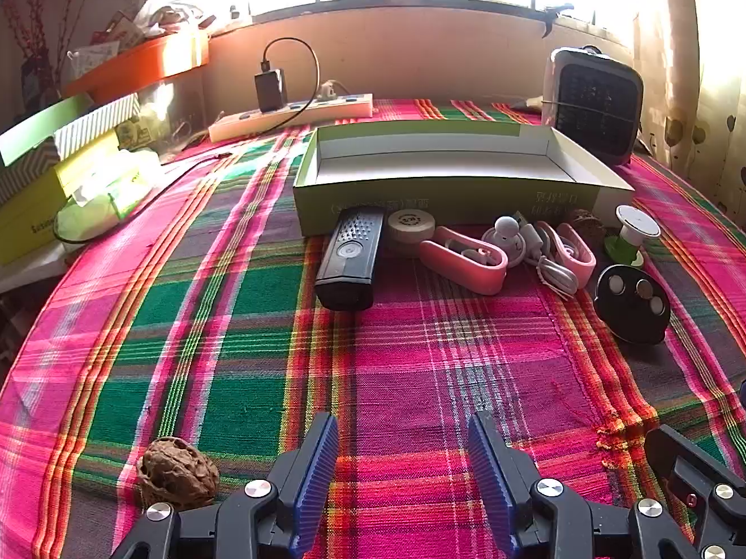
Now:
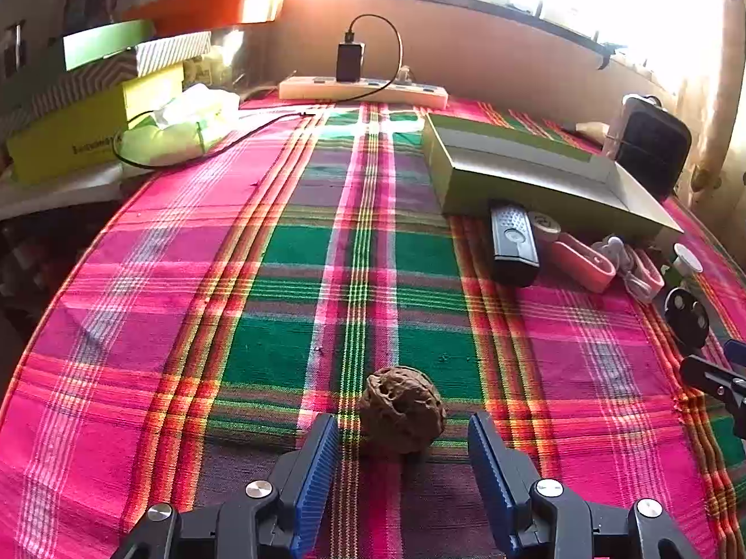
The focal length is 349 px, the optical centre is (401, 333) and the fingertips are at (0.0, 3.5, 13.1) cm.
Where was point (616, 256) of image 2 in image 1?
[519, 240]
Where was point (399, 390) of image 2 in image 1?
[150, 465]
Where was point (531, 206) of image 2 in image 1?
[401, 204]
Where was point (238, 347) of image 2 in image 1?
[99, 409]
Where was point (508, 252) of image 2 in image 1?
[332, 273]
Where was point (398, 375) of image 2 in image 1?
[153, 449]
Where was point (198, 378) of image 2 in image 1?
[75, 437]
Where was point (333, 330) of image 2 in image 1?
[162, 388]
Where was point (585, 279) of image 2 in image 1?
[465, 280]
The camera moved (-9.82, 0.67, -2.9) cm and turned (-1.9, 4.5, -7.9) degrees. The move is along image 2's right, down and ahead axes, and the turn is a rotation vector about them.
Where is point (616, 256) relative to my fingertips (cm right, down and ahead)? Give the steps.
Match in image 1: (519, 240)
Lens distortion: too large to triangulate
Depth ≈ 21.2 cm
Right of the camera ≈ 15.5 cm
Down from the camera ≈ -5.5 cm
Offset = (right, down, depth) - fingertips = (15.5, -5.5, 21.2) - (0.0, 3.5, 13.1) = (15.5, -9.0, 8.1) cm
If I closed now, would that point be between the fingertips? no
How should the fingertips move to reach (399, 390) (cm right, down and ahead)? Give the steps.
Match in image 1: (150, 465)
Lens distortion: too large to triangulate
Depth ≈ 11.5 cm
Right of the camera = (x - centre x) * depth / focal length = (399 - 401) * 11.5 / 349 = -0.1 cm
Down from the camera = (y - centre y) * depth / focal length = (390 - 333) * 11.5 / 349 = 1.9 cm
Offset = (right, down, depth) - fingertips = (-0.1, 1.9, 11.5) - (0.0, 3.5, 13.1) = (-0.1, -1.6, -1.6) cm
If I closed now, would that point be between the fingertips? no
